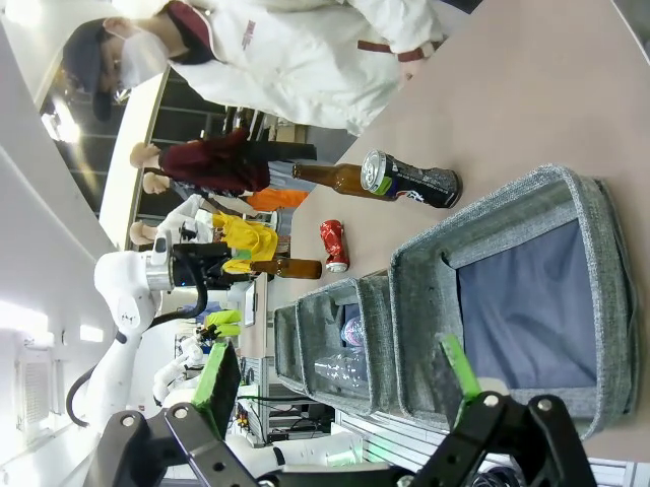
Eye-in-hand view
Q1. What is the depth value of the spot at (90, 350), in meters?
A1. 3.615

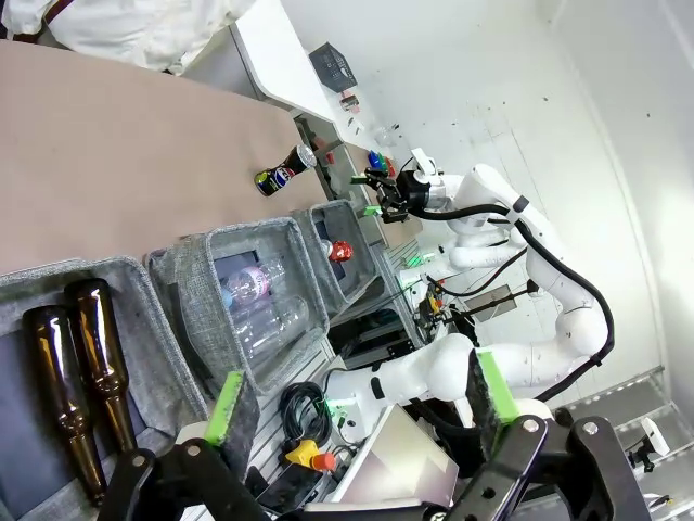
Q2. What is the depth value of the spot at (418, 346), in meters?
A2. 2.079

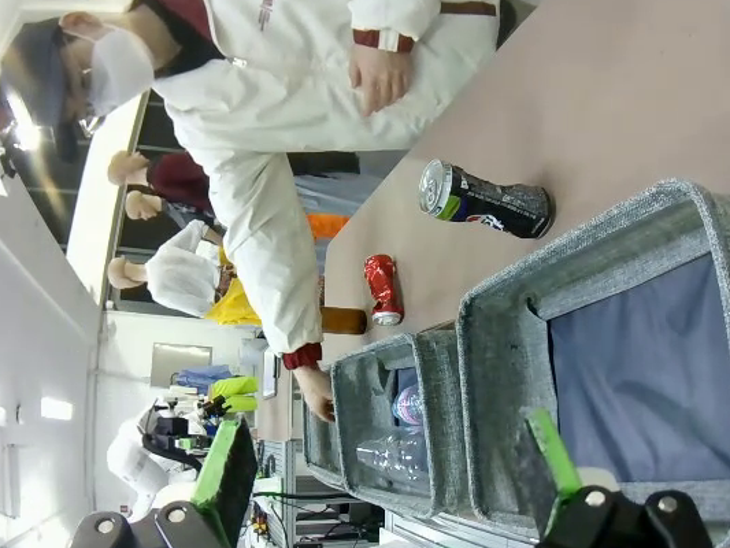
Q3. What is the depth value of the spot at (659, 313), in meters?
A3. 0.337

